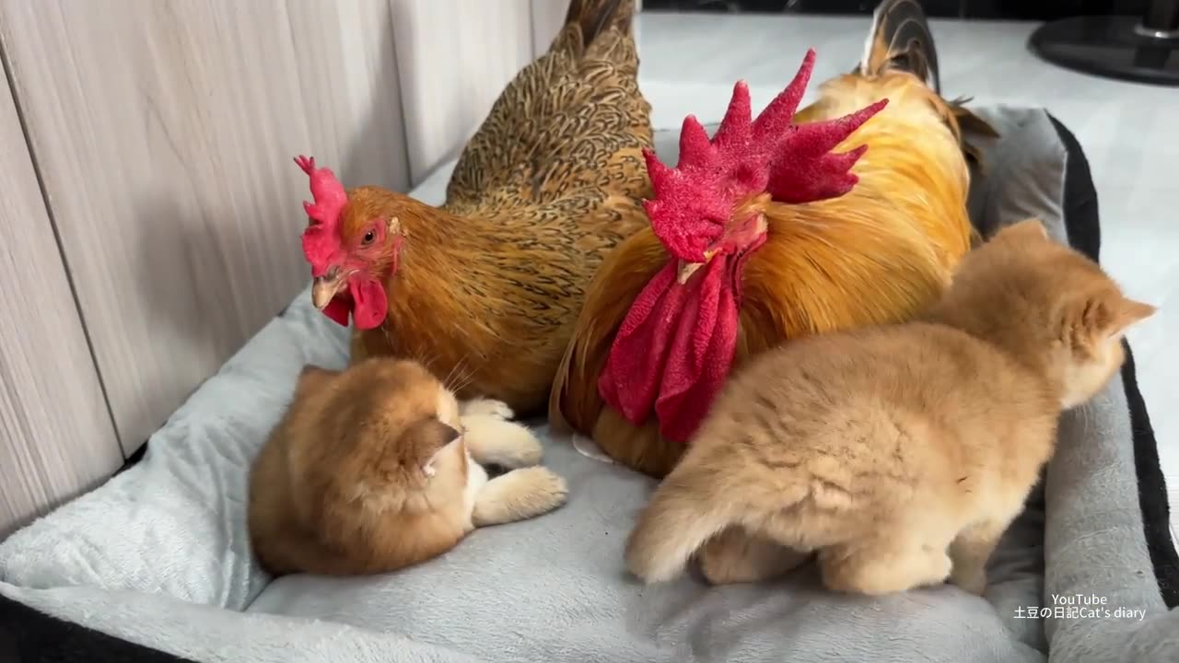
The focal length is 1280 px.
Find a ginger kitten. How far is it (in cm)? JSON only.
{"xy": [895, 432], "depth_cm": 55.3}
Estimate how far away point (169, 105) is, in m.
0.691
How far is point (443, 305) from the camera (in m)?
0.689
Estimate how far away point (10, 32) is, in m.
0.599
